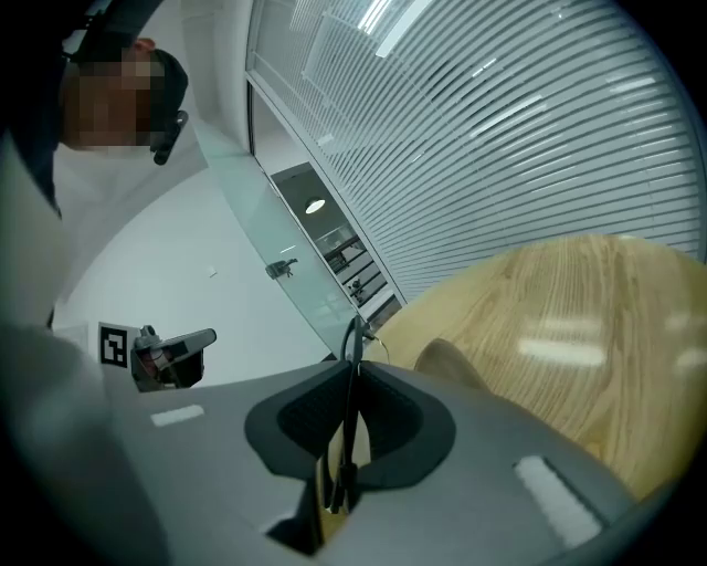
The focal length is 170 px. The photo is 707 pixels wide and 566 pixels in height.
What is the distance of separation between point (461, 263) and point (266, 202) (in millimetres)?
1318

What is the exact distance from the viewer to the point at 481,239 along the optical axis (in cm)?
40.0

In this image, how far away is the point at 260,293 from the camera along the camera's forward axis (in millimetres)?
1408

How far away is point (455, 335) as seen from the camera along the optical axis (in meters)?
0.220

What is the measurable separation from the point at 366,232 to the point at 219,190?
5.253ft

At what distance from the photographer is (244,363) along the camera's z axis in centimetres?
131.1

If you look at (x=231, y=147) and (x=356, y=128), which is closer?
(x=356, y=128)

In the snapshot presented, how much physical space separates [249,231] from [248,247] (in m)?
0.797

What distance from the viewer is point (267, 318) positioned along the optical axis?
1430mm

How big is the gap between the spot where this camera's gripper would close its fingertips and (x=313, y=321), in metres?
0.797

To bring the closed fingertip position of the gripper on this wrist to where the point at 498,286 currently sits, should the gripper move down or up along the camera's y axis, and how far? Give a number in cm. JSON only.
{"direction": "up", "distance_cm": 4.2}

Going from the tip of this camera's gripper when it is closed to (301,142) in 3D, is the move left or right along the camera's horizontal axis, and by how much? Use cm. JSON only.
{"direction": "left", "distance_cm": 26.6}

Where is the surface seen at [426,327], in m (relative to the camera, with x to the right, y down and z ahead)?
(0.126, 0.085, 0.279)

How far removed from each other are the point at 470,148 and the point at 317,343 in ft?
5.799

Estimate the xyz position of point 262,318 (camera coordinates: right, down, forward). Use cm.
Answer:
(-87.1, 35.7, 140.8)

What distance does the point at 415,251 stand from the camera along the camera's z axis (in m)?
0.621

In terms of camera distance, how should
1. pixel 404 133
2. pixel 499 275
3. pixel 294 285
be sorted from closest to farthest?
pixel 499 275, pixel 404 133, pixel 294 285

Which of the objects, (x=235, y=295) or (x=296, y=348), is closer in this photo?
(x=235, y=295)

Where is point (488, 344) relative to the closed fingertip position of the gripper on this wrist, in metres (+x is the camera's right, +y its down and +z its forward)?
(0.173, 0.027, 0.062)

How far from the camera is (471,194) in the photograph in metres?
0.350

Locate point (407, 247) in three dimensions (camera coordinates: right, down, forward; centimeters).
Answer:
(20.3, -13.3, 64.1)

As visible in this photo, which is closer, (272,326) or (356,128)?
(356,128)

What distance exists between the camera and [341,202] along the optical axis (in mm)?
754

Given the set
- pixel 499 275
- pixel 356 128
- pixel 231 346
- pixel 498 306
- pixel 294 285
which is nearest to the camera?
pixel 498 306

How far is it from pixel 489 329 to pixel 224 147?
1663mm

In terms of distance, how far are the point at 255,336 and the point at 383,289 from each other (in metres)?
1.639

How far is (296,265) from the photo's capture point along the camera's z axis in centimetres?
96.8
